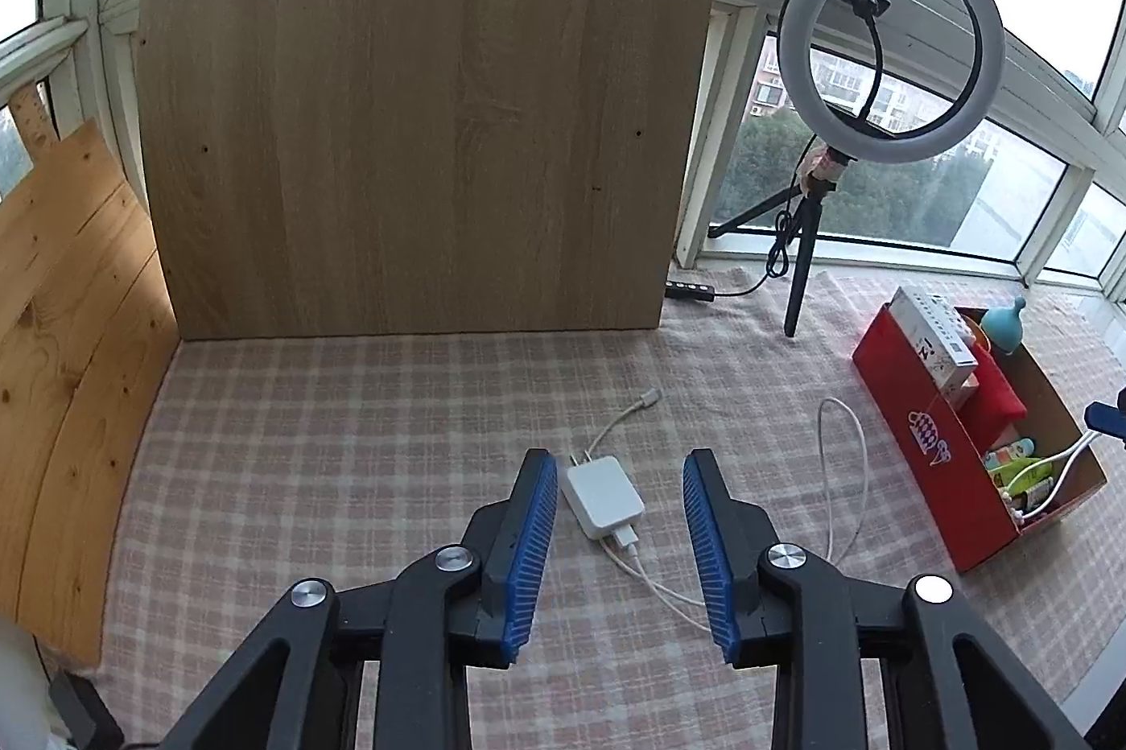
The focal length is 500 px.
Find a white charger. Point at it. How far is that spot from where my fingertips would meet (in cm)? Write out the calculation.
Where the fingertips would meet: pixel (620, 462), depth ≈ 13.1 cm
White charger: pixel (604, 500), depth ≈ 35.3 cm
Forward = object depth − fingertip depth = 35.3 − 13.1 = 22.2 cm
Right of the fingertips ≈ -1.3 cm
Down from the fingertips ≈ 8.9 cm
Straight-line distance = √(forward² + right² + down²) = √(22.2² + (-1.3)² + 8.9²) = 24.0 cm
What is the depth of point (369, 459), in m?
0.36
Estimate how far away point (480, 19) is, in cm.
33.1
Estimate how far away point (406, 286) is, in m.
0.44
